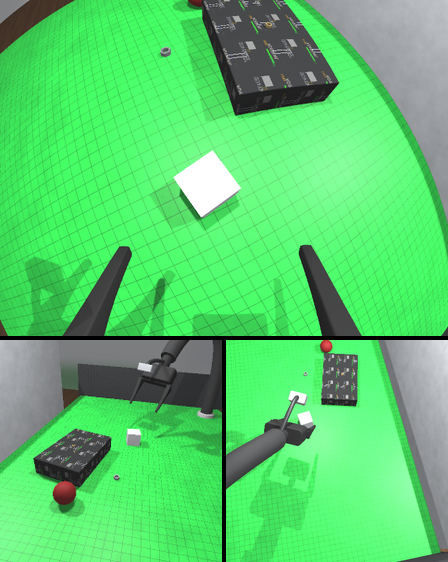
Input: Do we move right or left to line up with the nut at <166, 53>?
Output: left
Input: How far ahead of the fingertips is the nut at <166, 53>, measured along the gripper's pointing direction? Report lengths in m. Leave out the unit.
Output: 0.269
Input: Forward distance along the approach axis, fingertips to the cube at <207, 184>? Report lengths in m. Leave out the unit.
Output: 0.099
